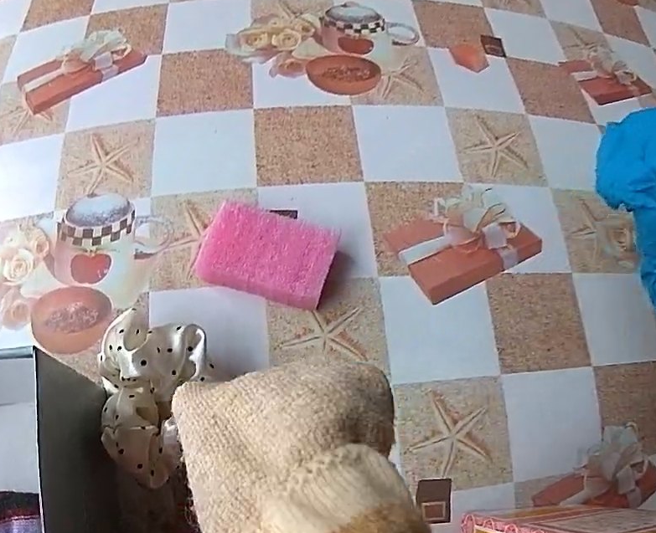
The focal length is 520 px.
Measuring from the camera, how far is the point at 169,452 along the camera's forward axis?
0.223 m

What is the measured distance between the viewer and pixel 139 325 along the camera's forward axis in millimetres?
234

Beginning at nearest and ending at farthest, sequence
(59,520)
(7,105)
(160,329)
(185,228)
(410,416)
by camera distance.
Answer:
(59,520) → (160,329) → (410,416) → (185,228) → (7,105)

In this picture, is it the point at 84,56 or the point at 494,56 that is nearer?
the point at 84,56

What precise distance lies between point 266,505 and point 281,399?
2.1cm

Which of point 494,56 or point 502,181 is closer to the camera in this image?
point 502,181

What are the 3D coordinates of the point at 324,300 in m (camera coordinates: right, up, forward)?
(-0.002, -0.019, 0.292)

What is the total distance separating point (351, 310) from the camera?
29.1 centimetres

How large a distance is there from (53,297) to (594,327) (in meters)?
0.339

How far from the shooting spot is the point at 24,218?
0.970 ft

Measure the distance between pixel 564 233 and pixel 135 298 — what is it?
0.278 m

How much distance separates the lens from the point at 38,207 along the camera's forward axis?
0.299 m

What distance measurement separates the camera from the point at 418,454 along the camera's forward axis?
0.862 feet

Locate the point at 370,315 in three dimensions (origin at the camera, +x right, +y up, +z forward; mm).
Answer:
(24, -28, 291)

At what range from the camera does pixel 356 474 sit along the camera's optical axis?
71mm

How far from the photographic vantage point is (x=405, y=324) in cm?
29.1

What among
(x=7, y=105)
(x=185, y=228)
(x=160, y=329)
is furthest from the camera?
(x=7, y=105)

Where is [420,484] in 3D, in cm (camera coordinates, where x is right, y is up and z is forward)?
(5.1, -11.6, 25.7)

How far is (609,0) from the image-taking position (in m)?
0.442

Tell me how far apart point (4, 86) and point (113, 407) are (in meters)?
0.288

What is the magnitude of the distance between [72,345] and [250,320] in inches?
4.17

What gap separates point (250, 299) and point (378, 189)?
0.106 metres

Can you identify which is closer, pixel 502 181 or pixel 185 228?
pixel 185 228
